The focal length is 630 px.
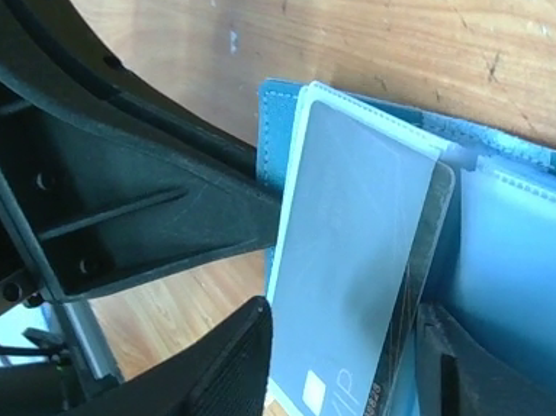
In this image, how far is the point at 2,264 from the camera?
0.209m

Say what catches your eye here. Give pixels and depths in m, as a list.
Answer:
- grey card marked VIP (347, 238): 0.156 m

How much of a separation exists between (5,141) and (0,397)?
0.327 metres

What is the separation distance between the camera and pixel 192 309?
11.80 inches

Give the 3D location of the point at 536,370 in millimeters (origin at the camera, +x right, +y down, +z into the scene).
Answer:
(48, 30, 110)

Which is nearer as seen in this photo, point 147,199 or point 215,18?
point 147,199

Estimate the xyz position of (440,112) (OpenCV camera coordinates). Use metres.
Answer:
(0.040, -0.023, 0.148)

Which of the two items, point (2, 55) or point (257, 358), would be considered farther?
point (2, 55)

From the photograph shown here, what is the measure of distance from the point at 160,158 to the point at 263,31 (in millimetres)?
71

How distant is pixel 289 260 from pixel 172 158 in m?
0.046

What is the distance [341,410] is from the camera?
0.160 m

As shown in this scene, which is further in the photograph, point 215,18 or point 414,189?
point 215,18

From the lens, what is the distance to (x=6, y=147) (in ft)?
0.650

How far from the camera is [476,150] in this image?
12.3 cm

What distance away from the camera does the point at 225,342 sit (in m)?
0.112

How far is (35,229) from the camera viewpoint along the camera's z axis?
7.90 inches

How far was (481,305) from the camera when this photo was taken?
123 mm

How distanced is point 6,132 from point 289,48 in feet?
0.299
